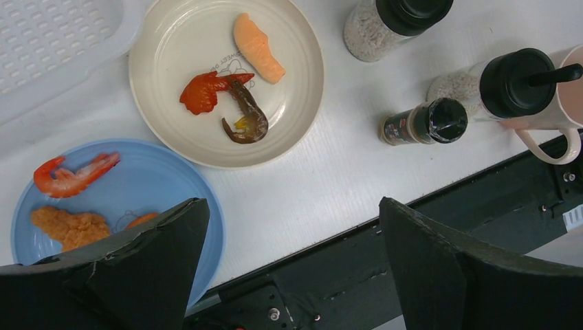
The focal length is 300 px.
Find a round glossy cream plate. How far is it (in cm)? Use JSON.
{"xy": [185, 47], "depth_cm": 31.5}
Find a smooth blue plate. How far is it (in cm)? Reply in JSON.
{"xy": [155, 180], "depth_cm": 32.1}
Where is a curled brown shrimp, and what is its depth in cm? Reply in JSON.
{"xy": [254, 124], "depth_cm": 32.7}
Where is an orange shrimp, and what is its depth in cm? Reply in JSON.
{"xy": [63, 185], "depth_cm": 28.8}
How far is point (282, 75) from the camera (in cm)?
33.0
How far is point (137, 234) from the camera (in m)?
0.095
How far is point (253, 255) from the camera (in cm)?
34.9
